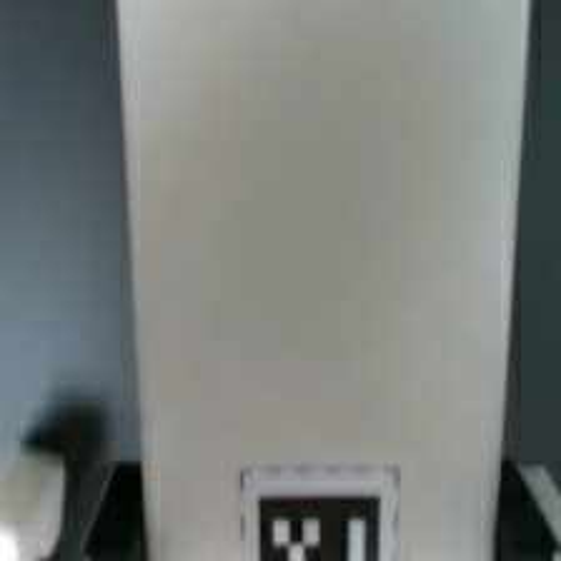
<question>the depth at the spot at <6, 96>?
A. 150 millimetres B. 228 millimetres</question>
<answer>A</answer>
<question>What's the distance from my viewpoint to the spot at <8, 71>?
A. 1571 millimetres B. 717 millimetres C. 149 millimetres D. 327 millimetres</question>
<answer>C</answer>
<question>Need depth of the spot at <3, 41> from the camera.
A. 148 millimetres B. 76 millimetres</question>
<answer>A</answer>
